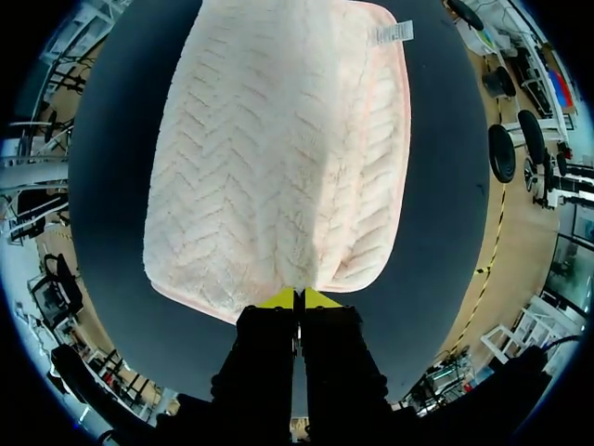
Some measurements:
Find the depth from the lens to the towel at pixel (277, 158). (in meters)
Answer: around 0.143m
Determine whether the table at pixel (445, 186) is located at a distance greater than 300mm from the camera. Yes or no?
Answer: no
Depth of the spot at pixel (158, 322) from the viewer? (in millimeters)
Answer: around 197mm
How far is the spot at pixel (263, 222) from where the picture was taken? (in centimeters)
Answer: around 14.8cm
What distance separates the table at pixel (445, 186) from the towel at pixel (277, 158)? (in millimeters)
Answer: around 177mm
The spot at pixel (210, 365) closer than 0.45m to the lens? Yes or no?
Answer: yes
